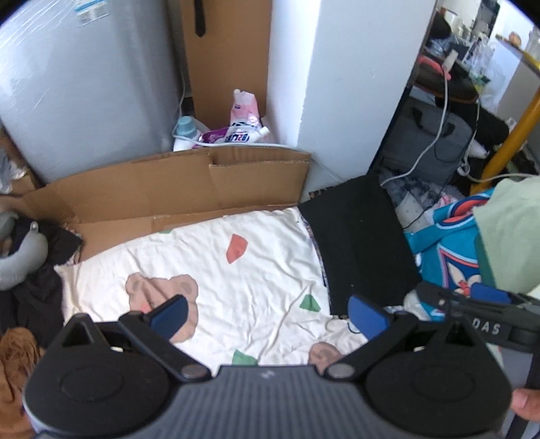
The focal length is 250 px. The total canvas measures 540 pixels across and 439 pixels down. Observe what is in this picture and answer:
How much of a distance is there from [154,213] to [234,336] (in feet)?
1.473

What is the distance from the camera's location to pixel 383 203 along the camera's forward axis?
0.640 m

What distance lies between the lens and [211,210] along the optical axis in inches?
28.53

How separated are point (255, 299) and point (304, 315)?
13.1 centimetres

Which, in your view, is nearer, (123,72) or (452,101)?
(123,72)

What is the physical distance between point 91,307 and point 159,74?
65.4 centimetres

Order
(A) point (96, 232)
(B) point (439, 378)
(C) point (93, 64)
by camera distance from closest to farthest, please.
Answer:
(B) point (439, 378), (C) point (93, 64), (A) point (96, 232)

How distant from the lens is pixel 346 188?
63.9cm

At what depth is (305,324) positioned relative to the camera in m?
0.571

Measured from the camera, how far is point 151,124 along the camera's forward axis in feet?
1.682

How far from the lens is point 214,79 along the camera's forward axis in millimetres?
657

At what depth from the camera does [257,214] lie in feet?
2.290

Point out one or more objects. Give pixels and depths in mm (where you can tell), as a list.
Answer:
- brown cloth (17,365)
- grey appliance (84,88): 346 mm
- blue patterned fabric (442,250): 463 mm
- black garment (358,243): 586 mm
- pale green folded cloth (510,236)

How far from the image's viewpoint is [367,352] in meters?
0.066

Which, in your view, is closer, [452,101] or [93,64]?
[93,64]

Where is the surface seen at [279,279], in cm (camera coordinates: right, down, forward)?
(2.9, 11.0, 62.3)

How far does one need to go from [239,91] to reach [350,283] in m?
0.661

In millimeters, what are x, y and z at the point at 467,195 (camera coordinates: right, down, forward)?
(902, -188, 830)
